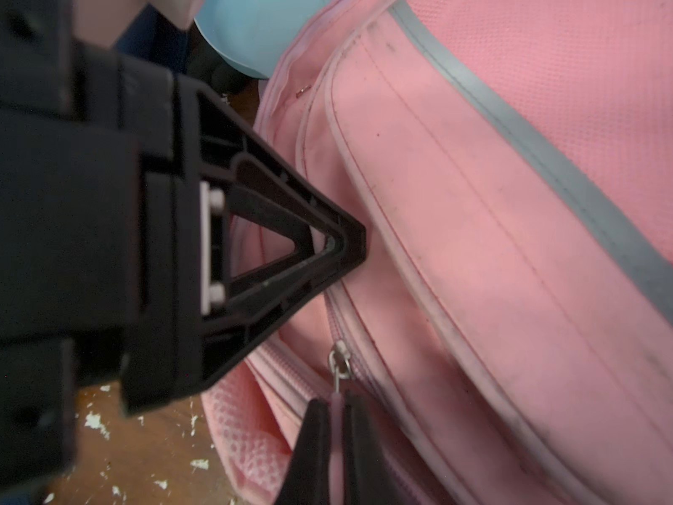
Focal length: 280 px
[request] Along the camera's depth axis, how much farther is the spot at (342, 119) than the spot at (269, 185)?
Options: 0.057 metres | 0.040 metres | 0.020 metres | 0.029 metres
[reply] 0.040 metres
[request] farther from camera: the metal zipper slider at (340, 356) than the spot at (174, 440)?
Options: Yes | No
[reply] No
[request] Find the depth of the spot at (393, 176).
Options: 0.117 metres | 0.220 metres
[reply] 0.117 metres
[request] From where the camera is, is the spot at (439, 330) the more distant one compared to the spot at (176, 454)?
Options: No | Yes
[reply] No
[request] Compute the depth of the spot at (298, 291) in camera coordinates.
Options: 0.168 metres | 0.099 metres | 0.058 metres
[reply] 0.099 metres
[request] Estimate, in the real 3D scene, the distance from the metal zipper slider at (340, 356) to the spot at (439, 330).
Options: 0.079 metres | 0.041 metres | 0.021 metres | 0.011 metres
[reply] 0.041 metres
